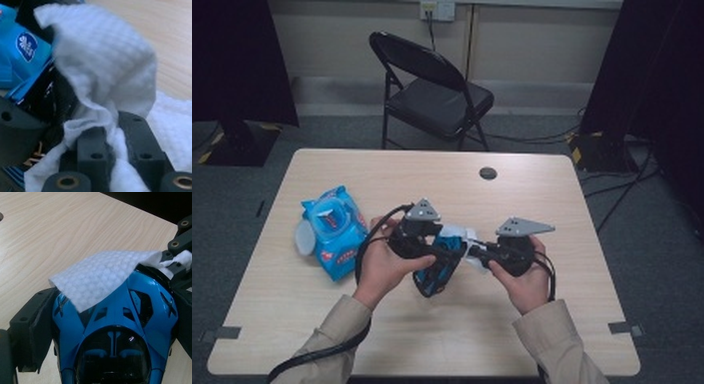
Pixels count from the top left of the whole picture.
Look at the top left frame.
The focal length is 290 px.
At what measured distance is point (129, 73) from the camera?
10.4 cm

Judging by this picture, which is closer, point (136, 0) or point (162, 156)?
point (162, 156)

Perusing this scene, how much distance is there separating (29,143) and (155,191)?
38mm

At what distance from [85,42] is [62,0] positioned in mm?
49

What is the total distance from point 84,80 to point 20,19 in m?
0.06

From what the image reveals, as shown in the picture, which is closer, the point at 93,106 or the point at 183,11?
the point at 93,106

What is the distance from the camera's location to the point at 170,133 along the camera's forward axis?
0.11 metres

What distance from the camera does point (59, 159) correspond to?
0.299 feet

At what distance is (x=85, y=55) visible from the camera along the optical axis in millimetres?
94

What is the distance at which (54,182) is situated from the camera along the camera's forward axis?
0.07 m

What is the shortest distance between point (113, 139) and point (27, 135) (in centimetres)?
2.8

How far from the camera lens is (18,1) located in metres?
0.14

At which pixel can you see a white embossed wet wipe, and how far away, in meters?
(103, 71), 0.097 meters

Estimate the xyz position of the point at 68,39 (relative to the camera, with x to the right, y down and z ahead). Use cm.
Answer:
(-0.9, -1.8, 9.4)

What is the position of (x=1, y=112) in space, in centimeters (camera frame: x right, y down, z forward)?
(-2.6, 0.5, 7.8)

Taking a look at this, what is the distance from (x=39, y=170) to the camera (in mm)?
92

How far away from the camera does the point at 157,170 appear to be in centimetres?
7.8

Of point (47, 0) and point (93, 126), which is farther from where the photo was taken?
point (47, 0)
